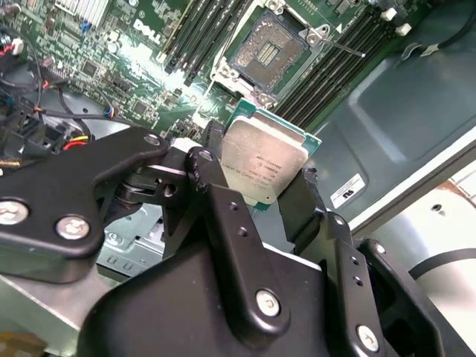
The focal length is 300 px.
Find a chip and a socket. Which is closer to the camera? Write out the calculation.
Chip: at (264, 166), depth ≈ 14.7 cm
Socket: at (269, 50), depth ≈ 27.2 cm
Compare the depths: 14.7 < 27.2
Answer: chip
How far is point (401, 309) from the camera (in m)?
0.095
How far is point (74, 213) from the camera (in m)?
0.064
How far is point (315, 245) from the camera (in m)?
0.113
